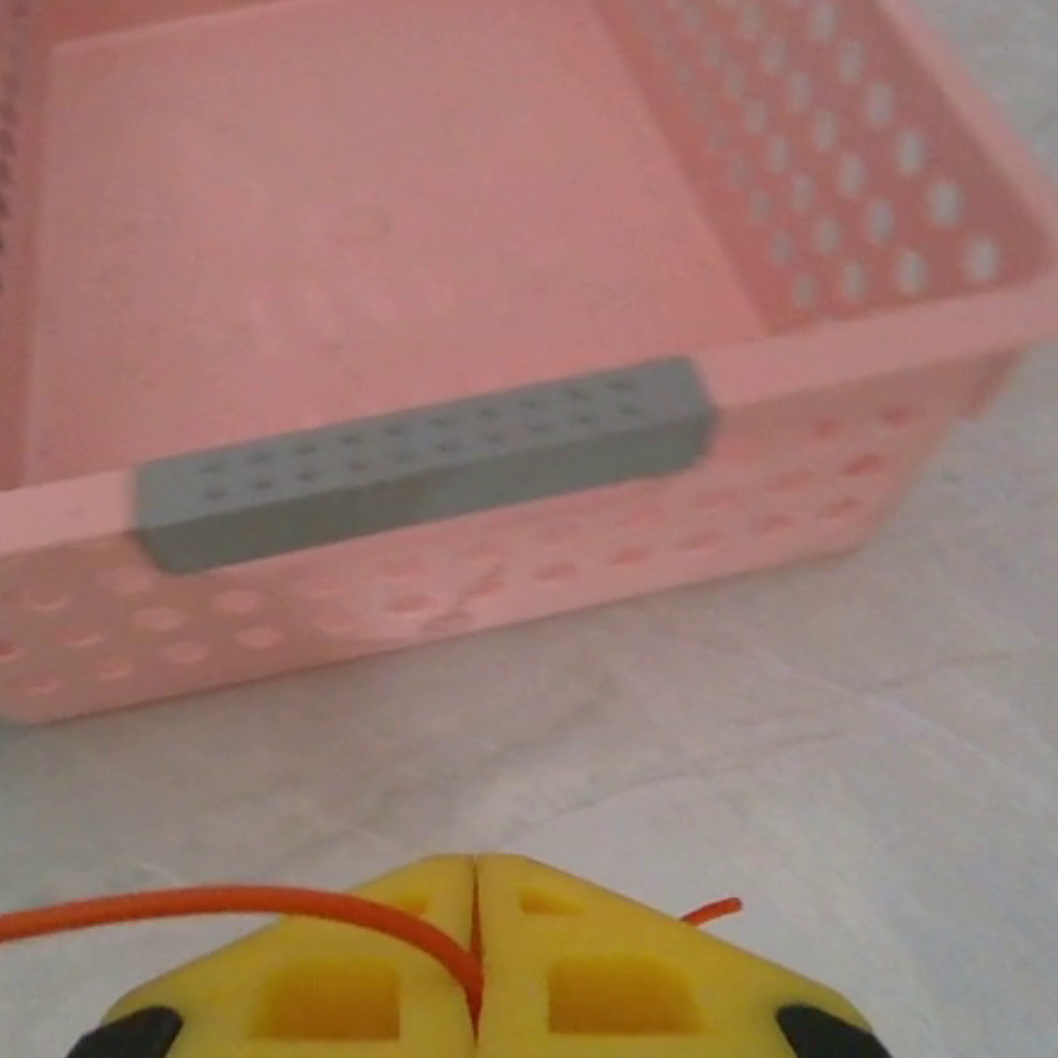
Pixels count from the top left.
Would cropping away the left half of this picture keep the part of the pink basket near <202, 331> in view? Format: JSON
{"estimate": "no"}
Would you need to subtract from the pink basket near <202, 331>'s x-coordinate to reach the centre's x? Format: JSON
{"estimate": "no"}
